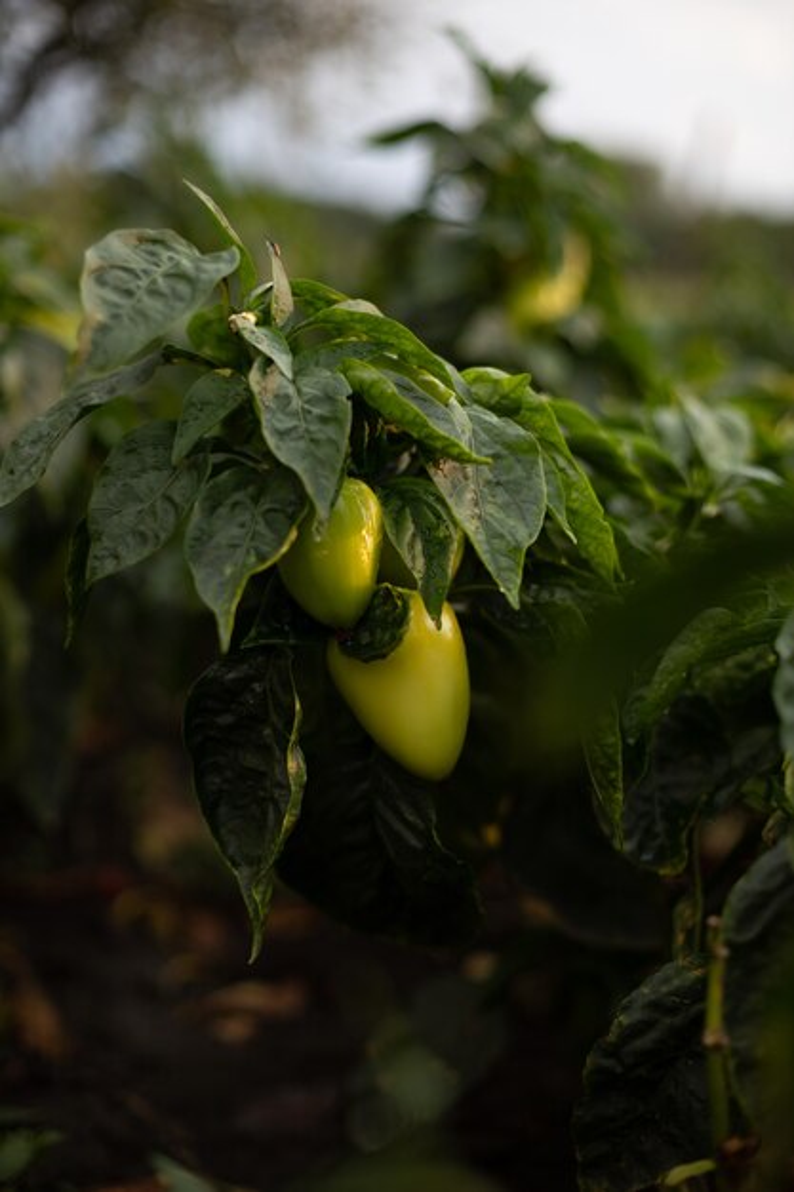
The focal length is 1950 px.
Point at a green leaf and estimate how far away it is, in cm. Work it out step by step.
Position in the image: (246, 766)
Opposite edges: (242, 652), (254, 956)
Span in the image = √((254 − 242)² + (956 − 652)²) = 304 px
Actual span ≈ 13.7 cm
Distance = focal length × actual span / span in the image = 1950 × 13.7 / 304 = 87.9 cm
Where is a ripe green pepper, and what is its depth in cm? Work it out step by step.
Position in the image: (412, 692)
Opposite edges: (404, 591), (423, 777)
Span in the image = √((423 − 404)² + (777 − 591)²) = 187 px
Actual span ≈ 8.4 cm
Distance = focal length × actual span / span in the image = 1950 × 8.4 / 187 = 87.6 cm
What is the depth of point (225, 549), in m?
0.80
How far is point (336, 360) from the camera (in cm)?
85.4
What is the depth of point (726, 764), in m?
0.90
